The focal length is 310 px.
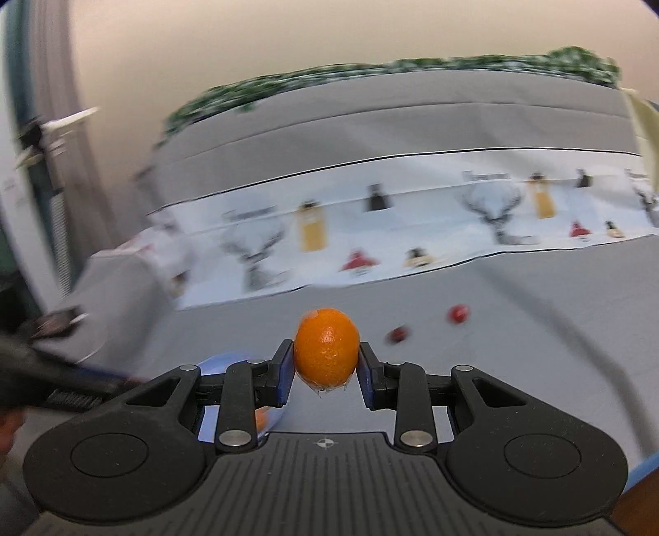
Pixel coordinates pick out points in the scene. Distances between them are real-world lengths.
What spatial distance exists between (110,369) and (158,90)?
891 mm

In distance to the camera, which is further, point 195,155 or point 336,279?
point 195,155

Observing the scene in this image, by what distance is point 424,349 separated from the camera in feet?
1.47

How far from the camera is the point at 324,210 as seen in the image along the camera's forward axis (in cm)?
73.9

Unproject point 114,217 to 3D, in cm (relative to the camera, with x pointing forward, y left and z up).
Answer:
(103.0, 87.2, 24.6)

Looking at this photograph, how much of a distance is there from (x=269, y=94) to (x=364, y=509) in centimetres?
87.1

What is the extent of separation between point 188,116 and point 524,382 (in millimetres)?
1021

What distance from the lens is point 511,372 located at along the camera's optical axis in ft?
1.18

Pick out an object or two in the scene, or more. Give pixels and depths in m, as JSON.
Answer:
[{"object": "dark red date", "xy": [398, 334], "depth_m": 0.477}, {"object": "red round fruit", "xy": [459, 313], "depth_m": 0.483}]

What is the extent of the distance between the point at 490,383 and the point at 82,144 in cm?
135.8

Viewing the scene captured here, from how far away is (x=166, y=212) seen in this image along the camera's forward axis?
2.467 feet

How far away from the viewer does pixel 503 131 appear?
2.068 ft

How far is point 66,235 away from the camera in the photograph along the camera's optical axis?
74.4 cm

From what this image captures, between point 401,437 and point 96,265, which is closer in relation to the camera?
point 401,437

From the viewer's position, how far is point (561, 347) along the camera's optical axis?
14.20 inches

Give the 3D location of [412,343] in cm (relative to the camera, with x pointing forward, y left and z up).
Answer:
(46.5, -13.5, -10.3)

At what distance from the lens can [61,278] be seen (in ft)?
2.25

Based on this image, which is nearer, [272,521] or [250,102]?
[272,521]
